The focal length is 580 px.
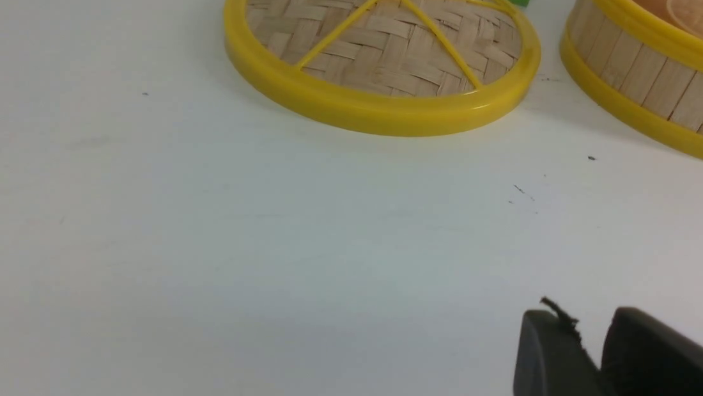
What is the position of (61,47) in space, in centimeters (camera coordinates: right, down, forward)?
(-17.9, -9.3, 36.3)

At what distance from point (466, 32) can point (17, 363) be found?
312mm

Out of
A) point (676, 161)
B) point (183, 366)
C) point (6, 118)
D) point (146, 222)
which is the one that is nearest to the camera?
point (183, 366)

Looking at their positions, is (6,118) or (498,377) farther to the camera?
(6,118)

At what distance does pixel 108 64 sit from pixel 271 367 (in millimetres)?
230

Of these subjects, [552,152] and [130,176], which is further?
[552,152]

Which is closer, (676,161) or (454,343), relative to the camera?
(454,343)

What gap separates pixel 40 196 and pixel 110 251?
0.05m

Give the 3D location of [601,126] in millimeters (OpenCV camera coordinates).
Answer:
(163, -46, 375)

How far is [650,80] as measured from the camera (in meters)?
0.36

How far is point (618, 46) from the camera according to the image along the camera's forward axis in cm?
37.2

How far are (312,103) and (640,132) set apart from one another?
0.708ft

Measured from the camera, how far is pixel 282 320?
9.40 inches

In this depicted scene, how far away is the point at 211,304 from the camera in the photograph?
240 mm

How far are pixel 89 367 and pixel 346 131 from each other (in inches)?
7.32

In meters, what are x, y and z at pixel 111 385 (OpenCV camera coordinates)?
(-0.087, 0.068, 0.210)

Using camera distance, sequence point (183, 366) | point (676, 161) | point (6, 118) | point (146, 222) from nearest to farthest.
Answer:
point (183, 366), point (146, 222), point (6, 118), point (676, 161)

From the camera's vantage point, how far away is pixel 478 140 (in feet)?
1.14

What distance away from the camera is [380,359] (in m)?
0.23

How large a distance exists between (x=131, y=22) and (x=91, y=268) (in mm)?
216

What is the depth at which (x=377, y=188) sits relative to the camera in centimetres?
30.6

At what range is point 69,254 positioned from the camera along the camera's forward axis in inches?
9.83

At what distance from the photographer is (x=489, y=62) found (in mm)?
374
